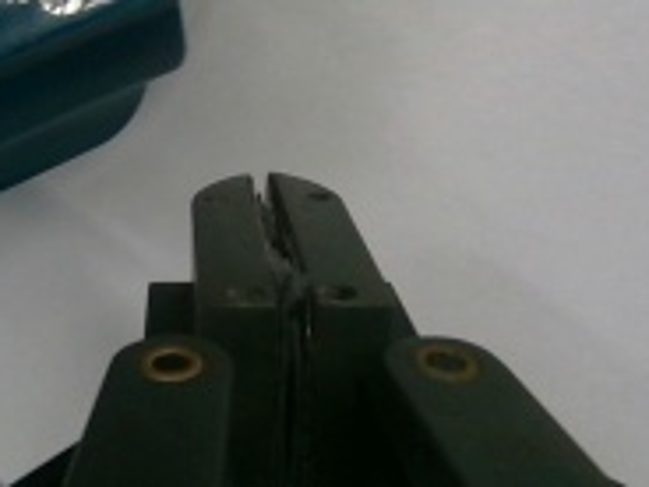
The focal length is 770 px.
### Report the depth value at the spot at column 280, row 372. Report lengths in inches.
3.1 in

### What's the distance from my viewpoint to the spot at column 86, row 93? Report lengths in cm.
10.5 cm

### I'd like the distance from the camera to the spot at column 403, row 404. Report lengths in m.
0.070 m

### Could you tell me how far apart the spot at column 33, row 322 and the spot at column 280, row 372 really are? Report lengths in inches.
3.5 in

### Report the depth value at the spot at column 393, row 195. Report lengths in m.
0.169 m

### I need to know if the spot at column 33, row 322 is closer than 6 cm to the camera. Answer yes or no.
no

